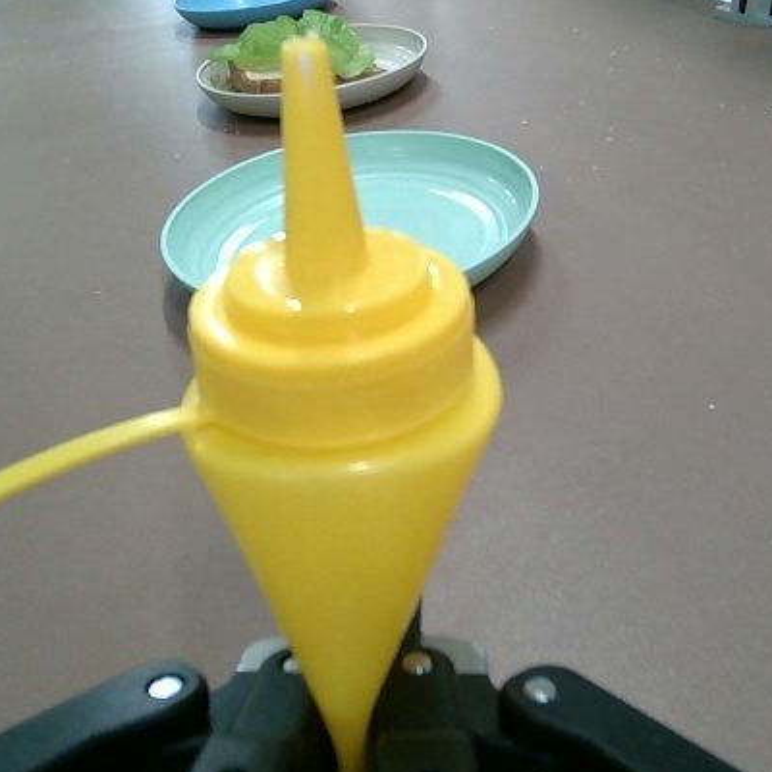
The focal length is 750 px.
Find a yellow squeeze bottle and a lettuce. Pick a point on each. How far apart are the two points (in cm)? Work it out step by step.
Yellow squeeze bottle: pixel (344, 394), depth ~ 7.8 cm
Lettuce: pixel (259, 45), depth ~ 60.6 cm
Offset across the image ~ 27.7 cm
Depth offset = 60.6 - 7.8 = 52.8 cm
Total distance = sqrt(offset across the image**2 + depth offset**2) = sqrt(27.7**2 + 52.8**2) = 59.6 cm
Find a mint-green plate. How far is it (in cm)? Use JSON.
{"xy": [460, 195], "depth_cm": 42.6}
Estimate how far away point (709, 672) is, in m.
0.200
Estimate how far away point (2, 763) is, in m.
0.094
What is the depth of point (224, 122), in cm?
59.7
